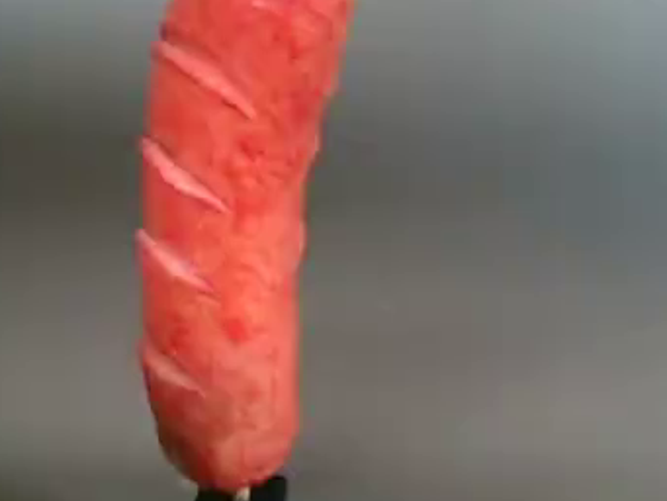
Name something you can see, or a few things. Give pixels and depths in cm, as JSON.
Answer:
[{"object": "red-orange sausage", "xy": [233, 182], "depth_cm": 10.2}]

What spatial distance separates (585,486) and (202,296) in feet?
0.95

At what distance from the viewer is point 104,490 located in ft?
1.00

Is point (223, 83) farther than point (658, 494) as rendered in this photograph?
No

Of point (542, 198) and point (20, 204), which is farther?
point (542, 198)

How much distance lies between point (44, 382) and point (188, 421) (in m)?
0.21

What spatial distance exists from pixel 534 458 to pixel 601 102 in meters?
0.16

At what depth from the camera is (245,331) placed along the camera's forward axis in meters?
0.11

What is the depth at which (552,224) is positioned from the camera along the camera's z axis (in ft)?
1.09

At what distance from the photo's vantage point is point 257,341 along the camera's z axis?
107mm

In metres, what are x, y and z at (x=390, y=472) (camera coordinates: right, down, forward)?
(0.024, 0.096, 0.327)

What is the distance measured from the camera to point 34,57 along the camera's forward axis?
11.38 inches

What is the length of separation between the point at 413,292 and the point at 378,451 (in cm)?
7.0

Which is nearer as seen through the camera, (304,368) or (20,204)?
(20,204)

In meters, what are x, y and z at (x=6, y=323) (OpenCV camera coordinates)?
(-0.130, 0.029, 0.294)

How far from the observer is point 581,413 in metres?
0.34

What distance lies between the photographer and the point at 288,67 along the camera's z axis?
3.89 inches

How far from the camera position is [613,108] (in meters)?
0.33
